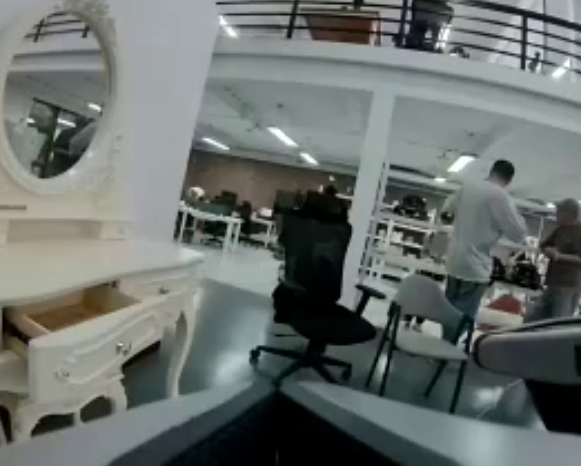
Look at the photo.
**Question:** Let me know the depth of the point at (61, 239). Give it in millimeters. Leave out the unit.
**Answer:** 1005

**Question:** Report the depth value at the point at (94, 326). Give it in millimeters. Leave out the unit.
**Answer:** 588

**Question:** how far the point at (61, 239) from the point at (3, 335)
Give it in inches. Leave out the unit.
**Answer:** 19.5

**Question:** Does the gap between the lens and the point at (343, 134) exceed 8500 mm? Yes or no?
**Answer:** no

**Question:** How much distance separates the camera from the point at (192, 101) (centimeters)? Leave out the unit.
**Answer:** 177.3

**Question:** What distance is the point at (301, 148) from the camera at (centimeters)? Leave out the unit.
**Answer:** 550.0

